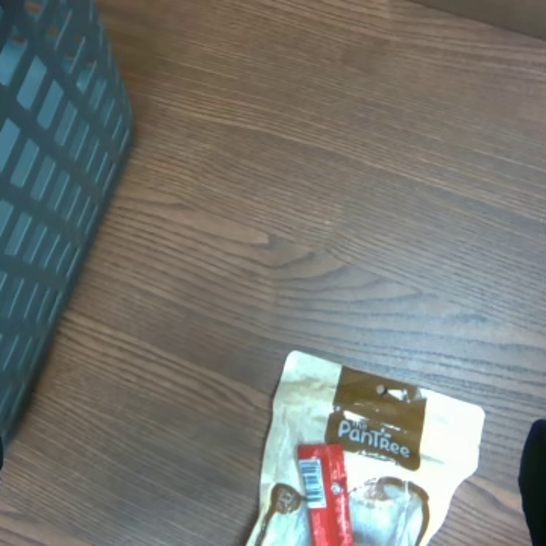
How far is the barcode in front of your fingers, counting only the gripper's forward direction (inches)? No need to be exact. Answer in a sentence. The approach depth from the fingertips to the barcode is about 8 inches.
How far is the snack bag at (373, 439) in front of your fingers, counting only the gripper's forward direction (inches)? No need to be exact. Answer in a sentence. The approach depth from the fingertips to the snack bag is about 8 inches.
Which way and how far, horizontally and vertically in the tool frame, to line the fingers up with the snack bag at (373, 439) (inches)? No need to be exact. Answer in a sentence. To line the gripper up with the snack bag at (373, 439) in its own frame, it should move 4 inches right and 8 inches down.
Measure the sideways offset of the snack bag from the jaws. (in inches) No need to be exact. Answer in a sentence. Centering the tool tip on the snack bag calls for a sideways translation of 4 inches right.
